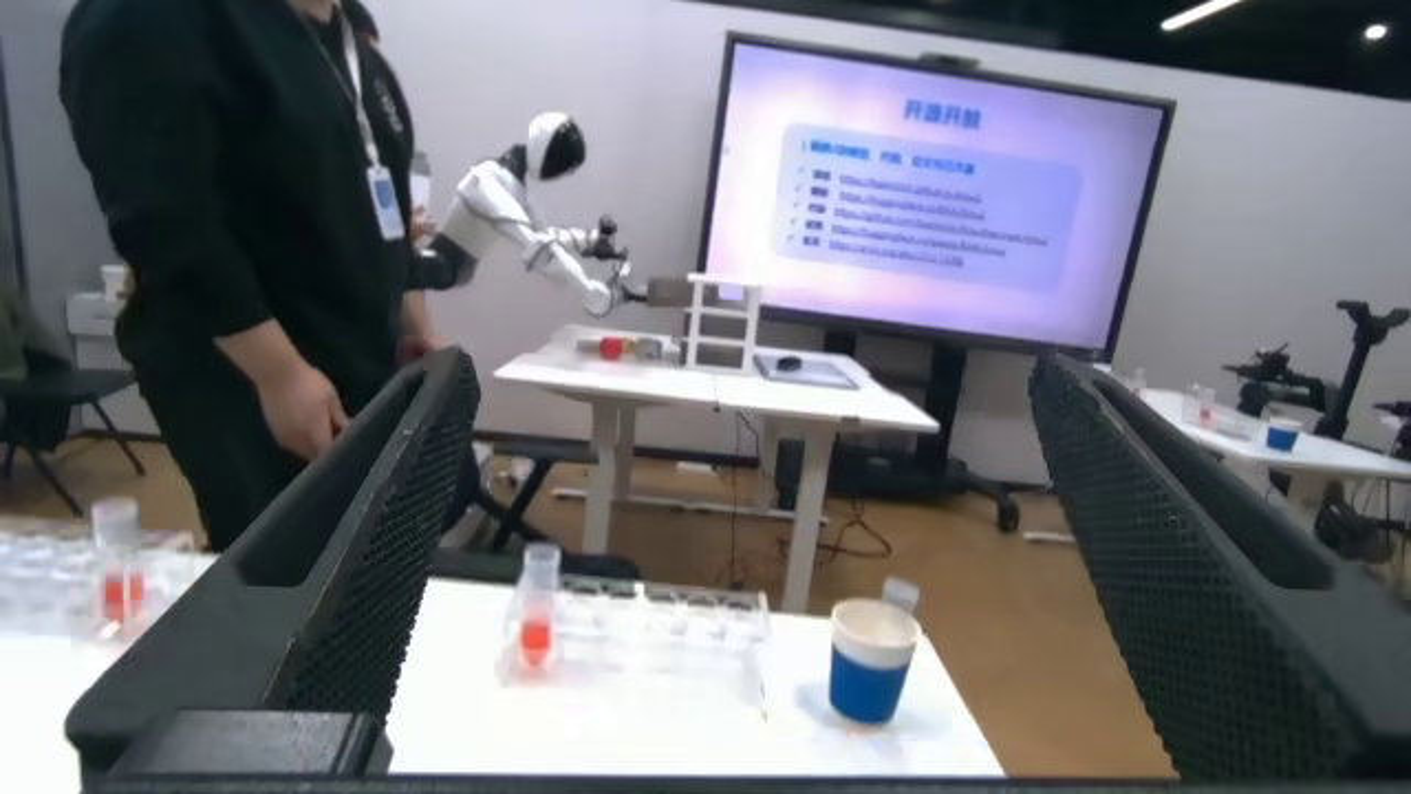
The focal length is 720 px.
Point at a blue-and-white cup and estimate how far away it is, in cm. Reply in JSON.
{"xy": [874, 627], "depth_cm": 64.2}
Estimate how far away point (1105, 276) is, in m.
3.08
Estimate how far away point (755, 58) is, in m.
2.92
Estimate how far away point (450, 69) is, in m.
3.07
